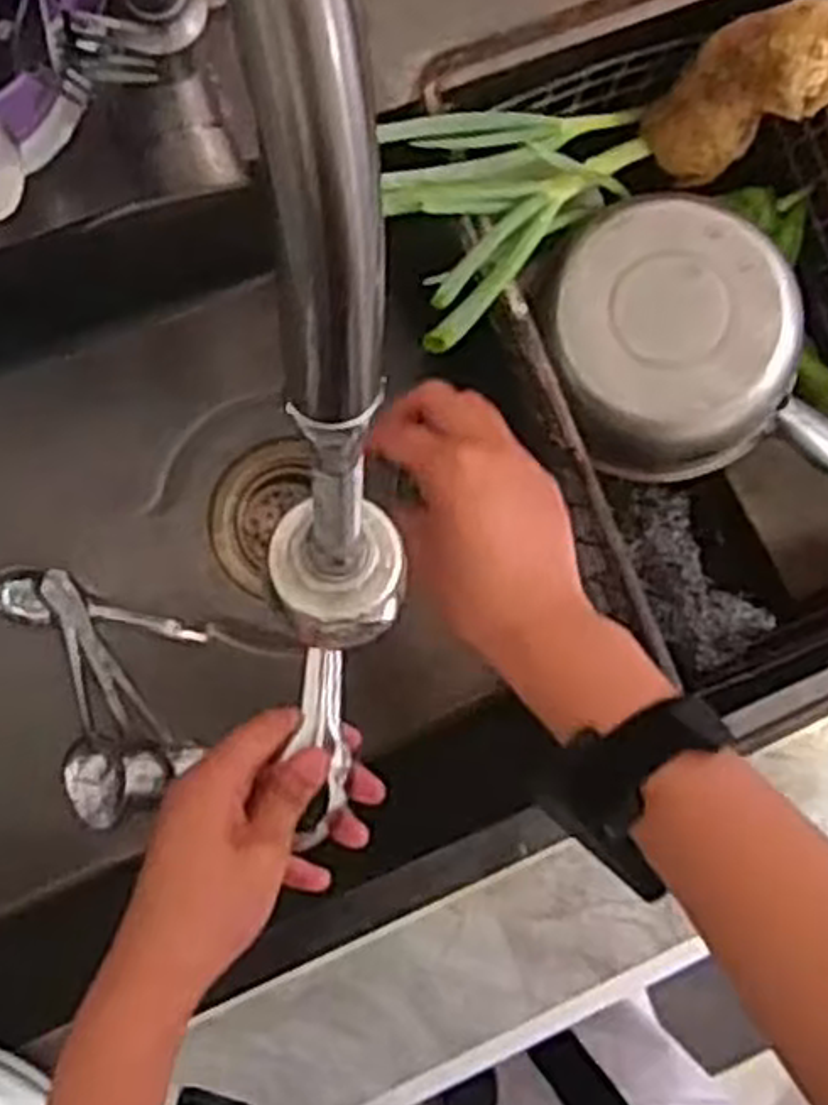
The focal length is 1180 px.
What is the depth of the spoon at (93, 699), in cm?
75.9
